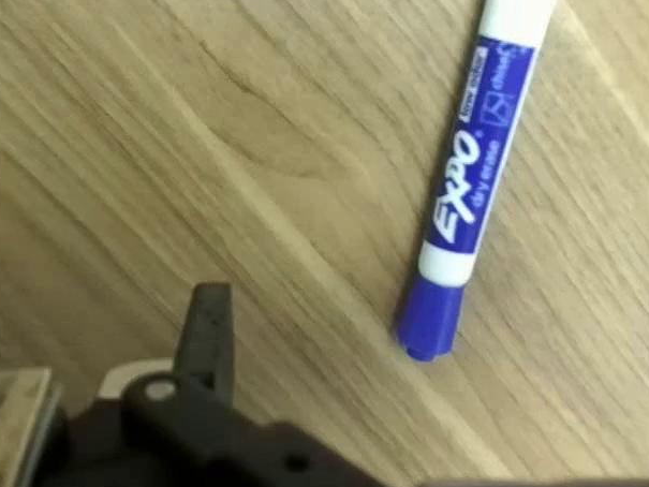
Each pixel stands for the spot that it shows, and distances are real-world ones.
Prompt: how far pixel (124, 142) from pixel (330, 438)
Response: 13.0cm

Prompt: Compare the depth of pixel (407, 75) and pixel (330, 438); which is closer to the camera?
Response: pixel (407, 75)

Prompt: What is the depth value of pixel (600, 132)?
Response: 26.0cm

